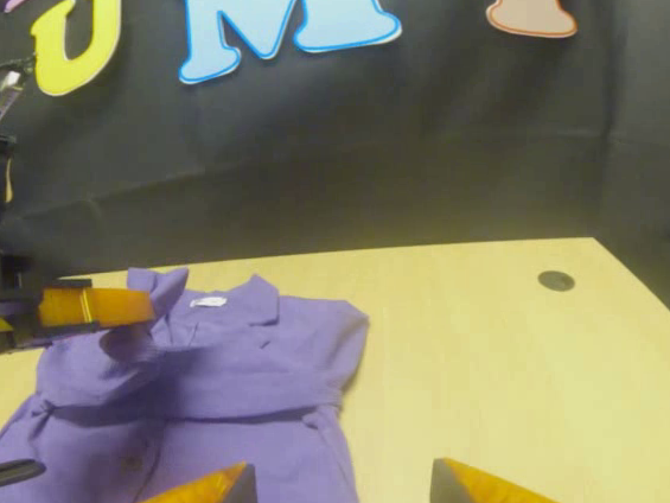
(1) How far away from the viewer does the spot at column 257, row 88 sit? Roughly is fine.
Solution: About 51 centimetres from the camera.
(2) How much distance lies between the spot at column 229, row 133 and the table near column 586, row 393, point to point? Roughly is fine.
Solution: Best guess: 58 centimetres.
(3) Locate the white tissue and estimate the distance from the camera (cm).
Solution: I can't tell, because I don't see any white tissue.
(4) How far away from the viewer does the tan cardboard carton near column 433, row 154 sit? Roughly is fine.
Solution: This image doesn't seem to have a tan cardboard carton in it.
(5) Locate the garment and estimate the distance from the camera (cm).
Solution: column 242, row 416, 28 centimetres
